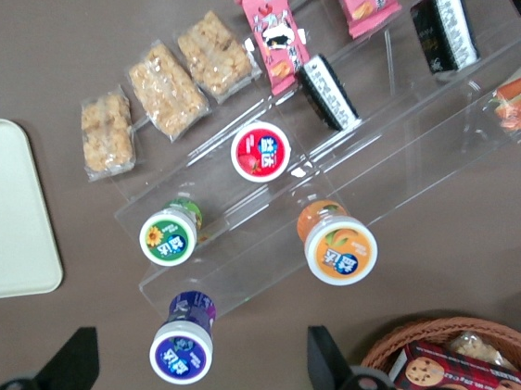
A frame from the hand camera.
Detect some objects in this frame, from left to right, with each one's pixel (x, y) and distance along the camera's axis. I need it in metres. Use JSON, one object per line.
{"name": "black wrapped snack", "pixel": [325, 93], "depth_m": 0.339}
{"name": "orange lidded bottle", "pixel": [339, 249], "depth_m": 0.280}
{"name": "wicker basket", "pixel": [382, 356], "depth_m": 0.500}

